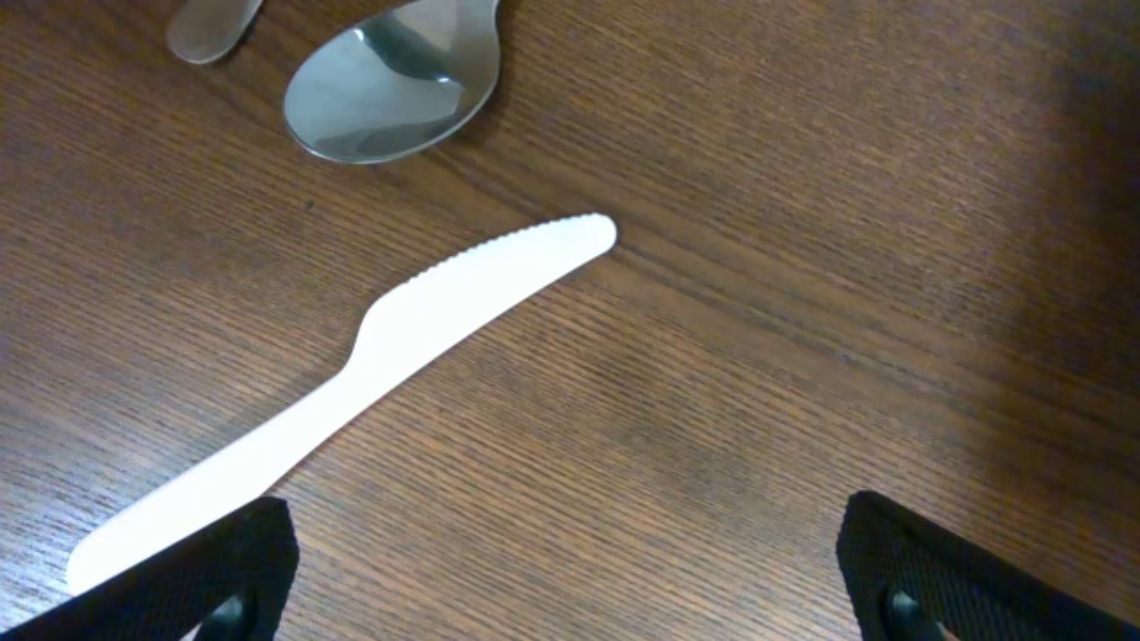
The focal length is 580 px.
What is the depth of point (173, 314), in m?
0.163
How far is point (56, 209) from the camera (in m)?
0.166
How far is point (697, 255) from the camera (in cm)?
16.3
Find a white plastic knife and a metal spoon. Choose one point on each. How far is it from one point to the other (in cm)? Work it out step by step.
White plastic knife: pixel (453, 300), depth ≈ 16.0 cm
Metal spoon: pixel (389, 88), depth ≈ 15.0 cm
Gap in the image plane ≈ 5.7 cm
Depth gap = 16.0 − 15.0 = 1.0 cm
Total distance = √(gap in the image plane² + depth gap²) = √(5.7² + 1.0²) = 5.8 cm
